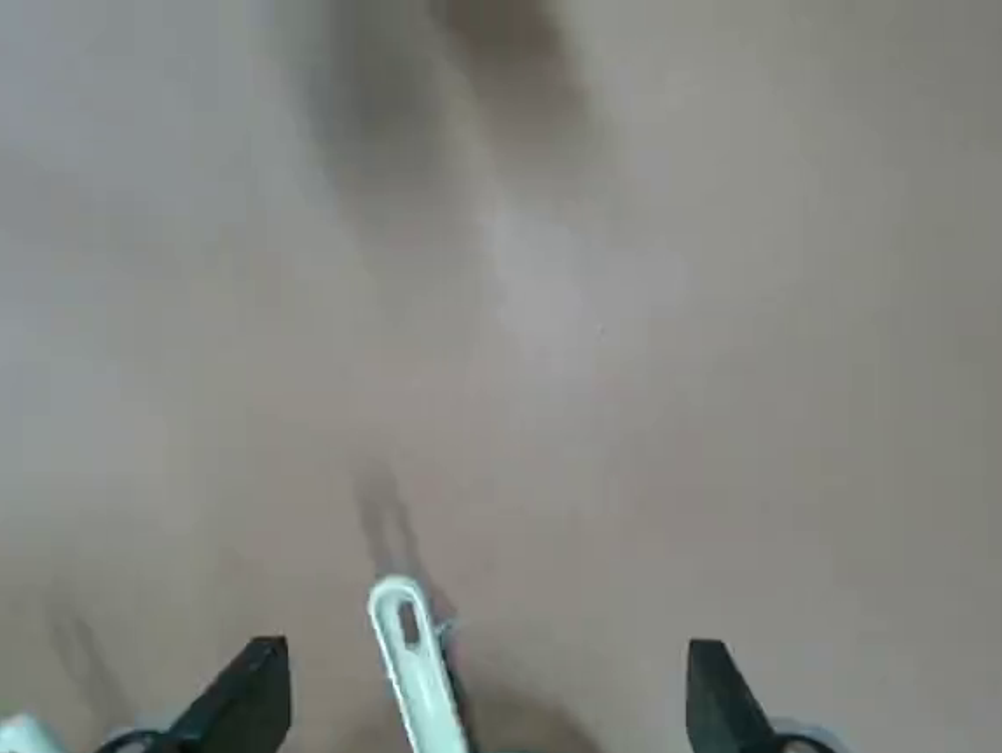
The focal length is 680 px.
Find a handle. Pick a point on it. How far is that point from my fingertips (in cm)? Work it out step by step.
Where the fingertips would meet: at (492, 648), depth ≈ 15.6 cm
Handle: at (407, 642), depth ≈ 45.4 cm
Forward = object depth − fingertip depth = 45.4 − 15.6 = 29.8 cm
Right of the fingertips ≈ -7.3 cm
Down from the fingertips ≈ 9.2 cm
Total distance = √(forward² + right² + down²) = √(29.8² + (-7.3)² + 9.2²) = 32.0 cm
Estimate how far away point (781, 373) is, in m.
0.46
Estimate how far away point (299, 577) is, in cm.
46.6
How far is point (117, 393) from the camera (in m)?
0.48
